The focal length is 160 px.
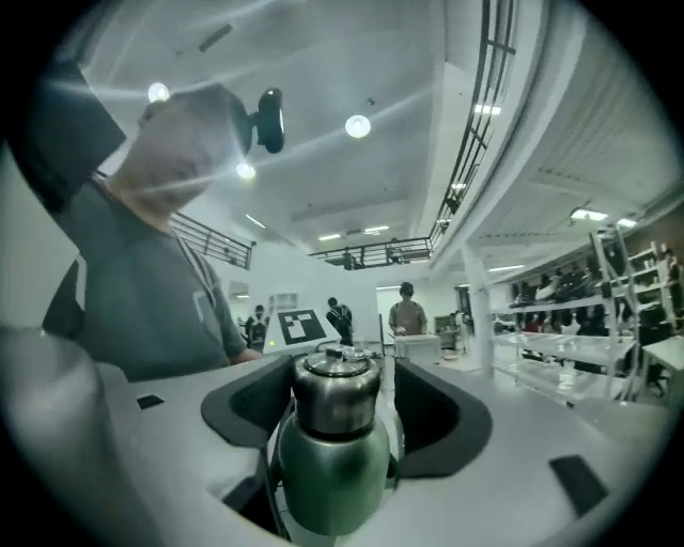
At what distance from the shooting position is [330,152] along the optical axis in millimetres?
3667

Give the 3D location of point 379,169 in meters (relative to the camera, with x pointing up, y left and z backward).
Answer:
(3.318, -1.139, -4.279)

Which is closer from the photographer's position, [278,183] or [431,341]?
[431,341]

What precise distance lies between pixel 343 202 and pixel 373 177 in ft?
5.103

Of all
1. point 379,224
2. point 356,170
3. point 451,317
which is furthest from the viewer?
point 379,224

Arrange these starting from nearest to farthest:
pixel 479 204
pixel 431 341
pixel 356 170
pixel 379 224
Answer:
pixel 431 341 → pixel 479 204 → pixel 356 170 → pixel 379 224

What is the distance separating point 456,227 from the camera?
2.442 meters

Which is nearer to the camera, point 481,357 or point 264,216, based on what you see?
point 481,357

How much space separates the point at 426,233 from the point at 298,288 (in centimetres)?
675.5

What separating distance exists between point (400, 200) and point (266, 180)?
4830 mm

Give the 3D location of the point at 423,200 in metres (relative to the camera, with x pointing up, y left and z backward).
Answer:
(2.708, -2.808, -4.906)

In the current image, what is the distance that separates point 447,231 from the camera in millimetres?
2871

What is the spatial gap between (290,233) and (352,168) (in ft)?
15.000

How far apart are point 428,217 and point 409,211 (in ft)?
2.759

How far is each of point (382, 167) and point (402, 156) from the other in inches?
26.95

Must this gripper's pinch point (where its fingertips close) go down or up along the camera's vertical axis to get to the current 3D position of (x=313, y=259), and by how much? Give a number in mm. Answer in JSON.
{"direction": "up", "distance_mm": 603}

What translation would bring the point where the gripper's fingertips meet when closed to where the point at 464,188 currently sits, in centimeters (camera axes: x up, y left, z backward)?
(177.7, -233.7, -230.6)

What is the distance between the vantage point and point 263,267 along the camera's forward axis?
485.0 centimetres

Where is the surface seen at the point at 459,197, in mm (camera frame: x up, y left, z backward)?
(1622, -2315, -2593)

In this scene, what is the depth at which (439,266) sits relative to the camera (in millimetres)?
4042

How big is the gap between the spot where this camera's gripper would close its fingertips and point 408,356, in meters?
1.667

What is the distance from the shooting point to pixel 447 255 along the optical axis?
3.340 m

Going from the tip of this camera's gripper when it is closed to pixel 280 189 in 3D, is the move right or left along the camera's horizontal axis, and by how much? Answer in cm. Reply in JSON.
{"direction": "left", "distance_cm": 209.2}

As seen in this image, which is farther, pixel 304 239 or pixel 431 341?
pixel 304 239

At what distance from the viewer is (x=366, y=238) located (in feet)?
28.586

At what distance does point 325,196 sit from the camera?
541.0 cm

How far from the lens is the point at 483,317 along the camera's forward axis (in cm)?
206.7
